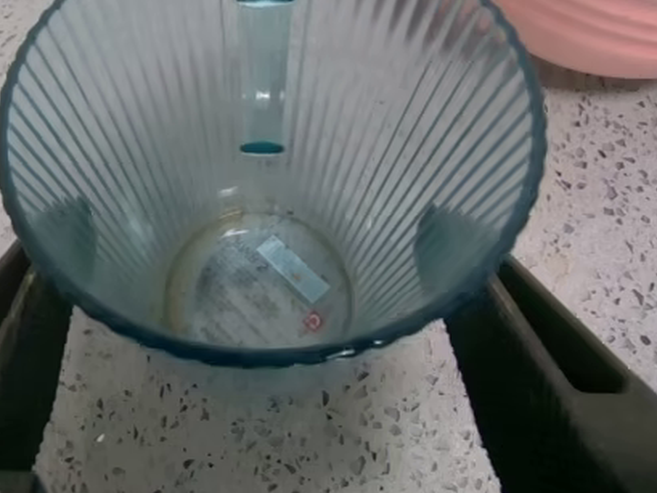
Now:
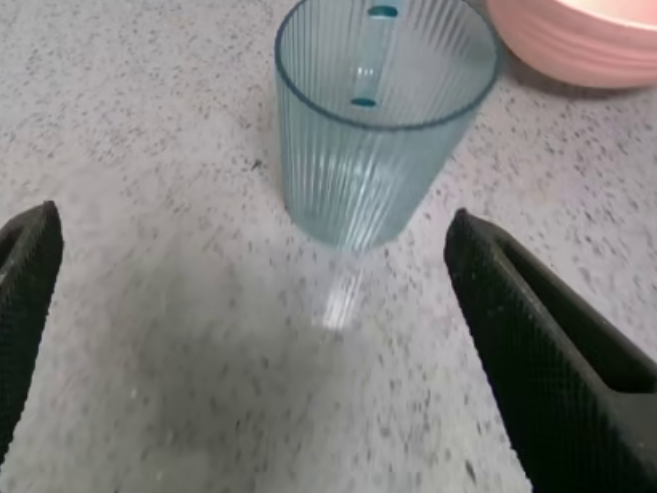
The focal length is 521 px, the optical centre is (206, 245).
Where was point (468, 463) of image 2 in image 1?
out of view
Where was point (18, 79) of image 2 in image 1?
out of view
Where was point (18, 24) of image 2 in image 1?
out of view
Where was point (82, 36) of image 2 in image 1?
out of view
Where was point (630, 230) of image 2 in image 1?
out of view
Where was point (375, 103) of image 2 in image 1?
[284, 150]
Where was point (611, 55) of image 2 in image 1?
out of view
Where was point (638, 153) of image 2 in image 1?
out of view
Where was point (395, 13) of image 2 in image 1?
out of view
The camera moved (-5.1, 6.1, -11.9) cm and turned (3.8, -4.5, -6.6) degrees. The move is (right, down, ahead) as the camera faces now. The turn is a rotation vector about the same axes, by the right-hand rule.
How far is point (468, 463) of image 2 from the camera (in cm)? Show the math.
Same point in image 1: out of view, so can't triangulate
Depth by eye ~ 22.7 cm
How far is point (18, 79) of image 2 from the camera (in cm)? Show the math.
Same point in image 1: out of view, so can't triangulate
Depth by eye ~ 37.5 cm
